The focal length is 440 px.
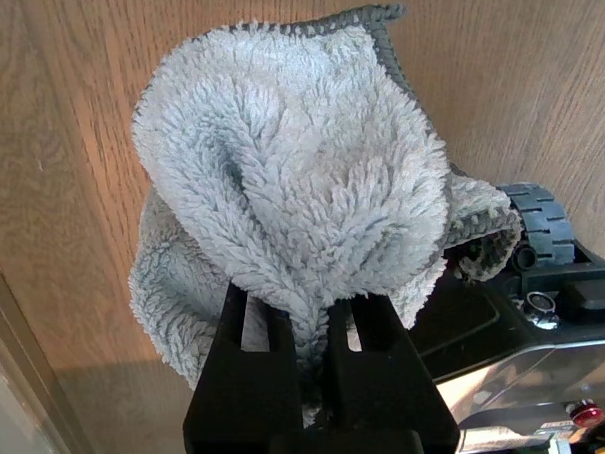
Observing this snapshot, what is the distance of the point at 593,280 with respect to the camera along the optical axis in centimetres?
39.8

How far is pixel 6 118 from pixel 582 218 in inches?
27.15

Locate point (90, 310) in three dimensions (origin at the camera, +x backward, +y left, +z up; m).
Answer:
(-0.554, 0.278, -0.110)

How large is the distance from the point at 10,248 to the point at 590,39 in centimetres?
64.0

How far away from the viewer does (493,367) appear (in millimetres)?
354

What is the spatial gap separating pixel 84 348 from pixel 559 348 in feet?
1.864

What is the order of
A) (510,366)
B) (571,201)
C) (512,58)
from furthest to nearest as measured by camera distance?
1. (571,201)
2. (512,58)
3. (510,366)

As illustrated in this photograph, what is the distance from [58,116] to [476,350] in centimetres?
41.2

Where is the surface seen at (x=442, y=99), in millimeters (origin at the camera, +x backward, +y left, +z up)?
(-467, -140, 129)

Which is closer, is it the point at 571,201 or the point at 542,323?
the point at 542,323

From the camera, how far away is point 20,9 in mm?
333

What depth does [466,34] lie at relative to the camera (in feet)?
1.415

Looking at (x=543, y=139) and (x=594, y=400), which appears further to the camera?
(x=543, y=139)

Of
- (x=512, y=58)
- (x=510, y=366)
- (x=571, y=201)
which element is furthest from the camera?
(x=571, y=201)

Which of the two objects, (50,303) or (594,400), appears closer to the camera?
(594,400)

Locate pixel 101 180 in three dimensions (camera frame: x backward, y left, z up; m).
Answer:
(-0.441, 0.208, 0.049)

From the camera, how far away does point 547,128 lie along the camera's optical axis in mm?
518

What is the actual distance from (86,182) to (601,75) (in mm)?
540

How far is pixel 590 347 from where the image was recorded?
358 mm

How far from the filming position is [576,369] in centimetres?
37.6

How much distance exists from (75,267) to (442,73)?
45.4 centimetres

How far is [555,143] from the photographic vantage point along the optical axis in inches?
20.99

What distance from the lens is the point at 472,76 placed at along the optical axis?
1.505 ft
